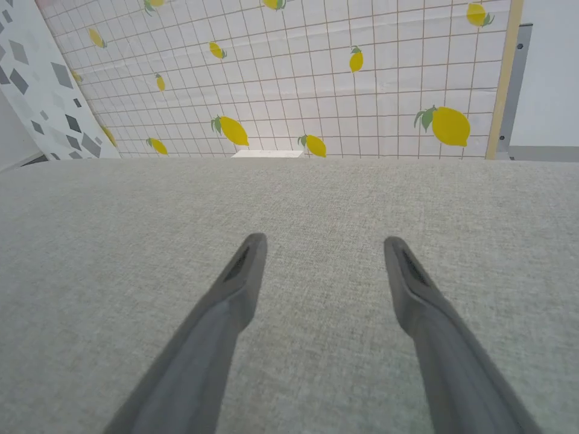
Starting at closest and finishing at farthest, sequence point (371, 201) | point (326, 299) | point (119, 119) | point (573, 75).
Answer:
point (326, 299) → point (371, 201) → point (573, 75) → point (119, 119)

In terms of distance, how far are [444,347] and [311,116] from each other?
0.767m

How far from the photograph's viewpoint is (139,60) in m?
0.903

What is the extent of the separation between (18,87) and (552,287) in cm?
171.0

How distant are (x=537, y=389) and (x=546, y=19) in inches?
33.71

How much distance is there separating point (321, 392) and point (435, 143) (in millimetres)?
705

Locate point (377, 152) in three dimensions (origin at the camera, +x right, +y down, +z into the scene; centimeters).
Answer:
(22.8, -16.6, 75.4)

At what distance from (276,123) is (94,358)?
0.776 meters

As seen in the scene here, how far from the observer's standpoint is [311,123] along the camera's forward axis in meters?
0.789

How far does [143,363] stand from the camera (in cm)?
12.3

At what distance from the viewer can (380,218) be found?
17.3 centimetres

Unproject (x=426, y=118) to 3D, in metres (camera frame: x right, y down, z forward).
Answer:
(0.310, -0.223, 0.652)

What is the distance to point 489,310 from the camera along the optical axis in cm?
11.1

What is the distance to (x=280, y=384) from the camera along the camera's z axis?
105 mm

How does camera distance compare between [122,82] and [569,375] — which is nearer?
[569,375]

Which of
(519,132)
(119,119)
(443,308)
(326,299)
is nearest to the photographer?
(443,308)

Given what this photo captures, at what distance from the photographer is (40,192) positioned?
1.098ft

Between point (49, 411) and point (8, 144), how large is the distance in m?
2.153

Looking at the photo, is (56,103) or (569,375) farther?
(56,103)

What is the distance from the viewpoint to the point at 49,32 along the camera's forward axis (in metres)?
0.977

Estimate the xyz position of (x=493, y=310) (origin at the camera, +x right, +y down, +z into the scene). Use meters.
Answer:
(0.080, 0.037, 0.110)

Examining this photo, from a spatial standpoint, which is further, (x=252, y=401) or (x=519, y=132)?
(x=519, y=132)

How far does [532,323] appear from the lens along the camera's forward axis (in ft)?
0.336
